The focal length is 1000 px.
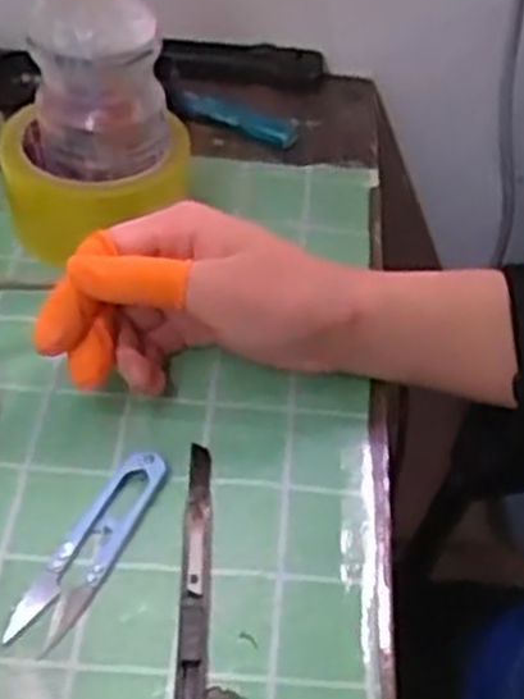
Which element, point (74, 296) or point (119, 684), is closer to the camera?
point (119, 684)

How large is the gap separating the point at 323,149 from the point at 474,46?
0.448 ft

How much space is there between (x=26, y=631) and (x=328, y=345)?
0.597ft

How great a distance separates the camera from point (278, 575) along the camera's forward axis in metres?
0.406

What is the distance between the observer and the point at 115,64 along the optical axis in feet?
1.580

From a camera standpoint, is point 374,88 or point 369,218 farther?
point 374,88

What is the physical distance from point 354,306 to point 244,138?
21.5 centimetres

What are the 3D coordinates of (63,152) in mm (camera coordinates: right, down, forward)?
(-97, -95, 514)

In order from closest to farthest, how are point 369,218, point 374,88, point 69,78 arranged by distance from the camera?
point 69,78 < point 369,218 < point 374,88

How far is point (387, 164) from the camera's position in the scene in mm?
639

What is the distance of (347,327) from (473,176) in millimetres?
327

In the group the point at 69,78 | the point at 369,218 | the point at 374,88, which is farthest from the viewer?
the point at 374,88

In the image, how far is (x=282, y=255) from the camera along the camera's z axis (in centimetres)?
44.9

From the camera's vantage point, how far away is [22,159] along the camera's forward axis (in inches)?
21.14

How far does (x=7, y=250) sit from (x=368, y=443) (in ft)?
0.733

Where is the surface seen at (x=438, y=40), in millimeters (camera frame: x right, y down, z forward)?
(116, -199, 675)

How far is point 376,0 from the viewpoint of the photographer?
25.57 inches

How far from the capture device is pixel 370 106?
665 millimetres

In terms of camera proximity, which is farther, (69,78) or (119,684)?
(69,78)

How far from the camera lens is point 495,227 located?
2.476 feet

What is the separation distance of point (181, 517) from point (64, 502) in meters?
0.050

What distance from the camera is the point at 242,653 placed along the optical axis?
0.379 m

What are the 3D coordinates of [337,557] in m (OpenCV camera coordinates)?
(0.032, 0.088, 0.414)
